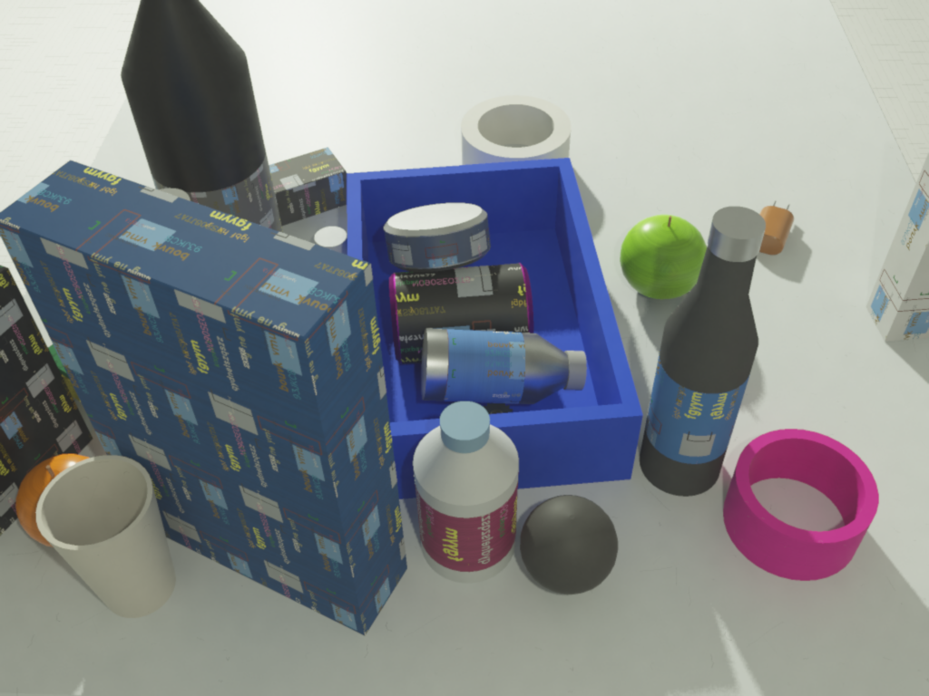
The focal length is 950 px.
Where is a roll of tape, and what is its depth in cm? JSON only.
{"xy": [514, 129], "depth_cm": 98.2}
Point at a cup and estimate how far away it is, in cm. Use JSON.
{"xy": [102, 514], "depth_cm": 62.2}
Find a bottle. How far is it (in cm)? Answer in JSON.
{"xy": [496, 367], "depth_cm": 68.7}
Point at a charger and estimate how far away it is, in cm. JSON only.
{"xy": [776, 228], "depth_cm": 86.0}
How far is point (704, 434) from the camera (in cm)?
63.6
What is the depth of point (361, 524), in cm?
54.7
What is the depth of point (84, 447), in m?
0.729
